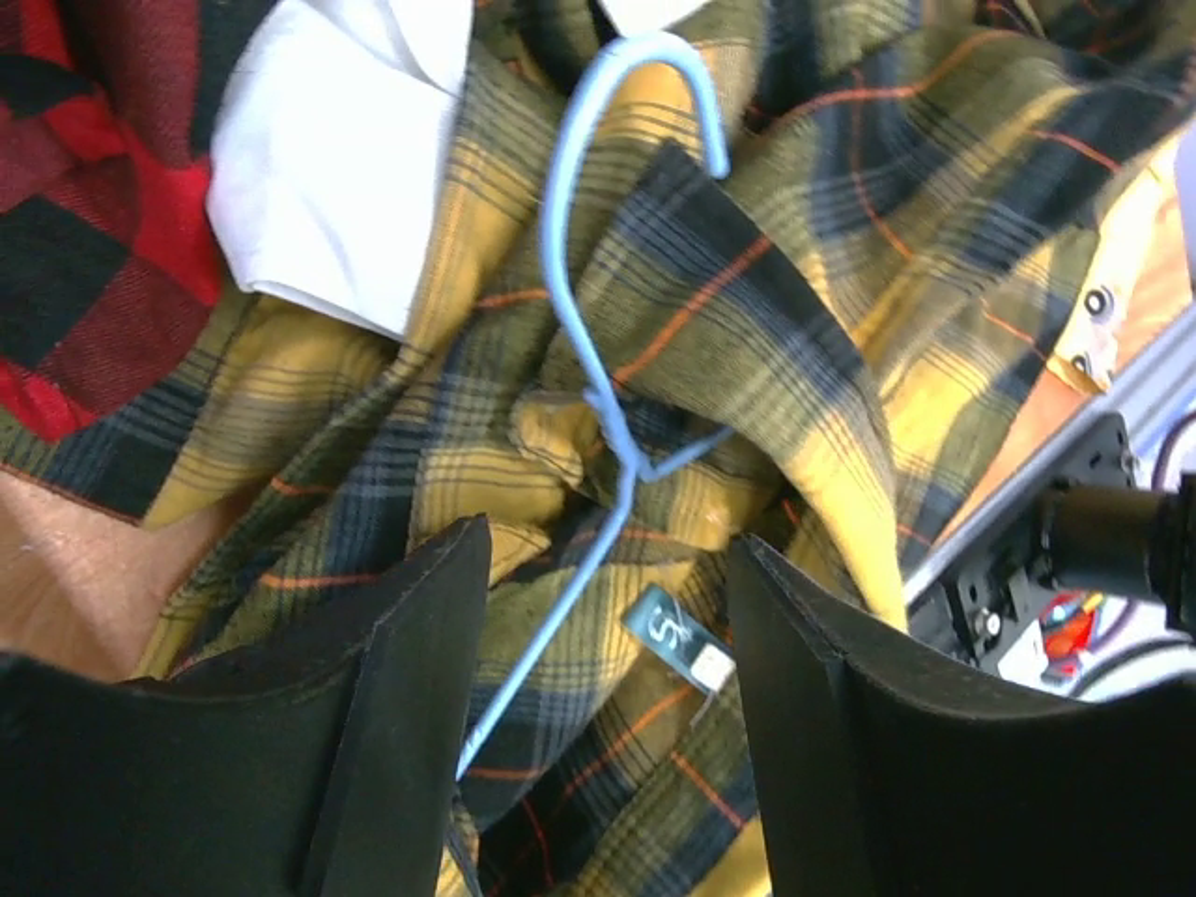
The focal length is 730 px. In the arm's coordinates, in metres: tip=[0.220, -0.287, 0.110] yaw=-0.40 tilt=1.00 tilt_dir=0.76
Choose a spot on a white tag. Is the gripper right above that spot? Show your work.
White tag: pixel (712, 668)
Going straight down, the gripper lands at: (541, 531)
Gap right in the picture ≈ 0.060 m
Gap up in the picture ≈ -0.043 m
Picture right, in the arm's axes = (cos(yaw), sin(yaw)) = (cos(-0.40), sin(-0.40)) = (0.921, -0.389)
Picture up, in the arm's axes = (-sin(yaw), cos(yaw)) = (0.389, 0.921)
Move = gap right * picture right + gap up * picture up = 0.060 * (0.921, -0.389) + (-0.043) * (0.389, 0.921) = (0.039, -0.063) m
Target = tip + move = (0.220, -0.287) + (0.039, -0.063) = (0.259, -0.350) m
Distance to move = sqrt(0.039^2 + (-0.063)^2) = 0.074 m
Lined up (within 0.02 m)? 0.074 >= 0.02, so no
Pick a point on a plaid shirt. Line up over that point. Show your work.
Plaid shirt: pixel (856, 303)
Going straight down, the gripper lands at: (541, 531)
Gap right in the picture ≈ 0.087 m
Gap up in the picture ≈ 0.064 m
Picture right, in the arm's axes = (cos(yaw), sin(yaw)) = (cos(-0.40), sin(-0.40)) = (0.921, -0.389)
Picture up, in the arm's axes = (-sin(yaw), cos(yaw)) = (0.389, 0.921)
Move = gap right * picture right + gap up * picture up = 0.087 * (0.921, -0.389) + 0.064 * (0.389, 0.921) = (0.105, 0.025) m
Target = tip + move = (0.220, -0.287) + (0.105, 0.025) = (0.325, -0.262) m
Distance to move = sqrt(0.105^2 + 0.025^2) = 0.108 m
Lined up before moving (within 0.02 m)? 0.108 >= 0.02, so no
